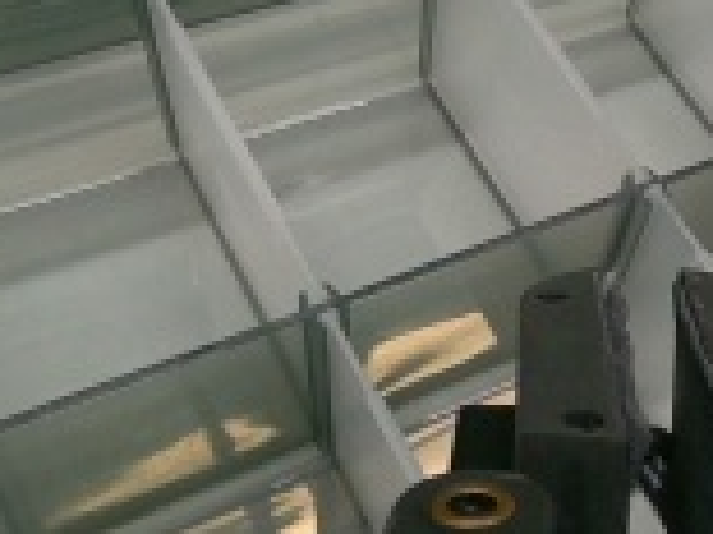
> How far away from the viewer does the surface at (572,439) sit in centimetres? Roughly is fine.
8
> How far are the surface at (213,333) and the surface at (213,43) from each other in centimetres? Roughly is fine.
5
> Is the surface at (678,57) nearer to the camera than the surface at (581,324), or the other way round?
surface at (581,324)
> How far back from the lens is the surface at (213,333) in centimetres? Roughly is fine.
17
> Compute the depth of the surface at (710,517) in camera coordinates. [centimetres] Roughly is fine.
8
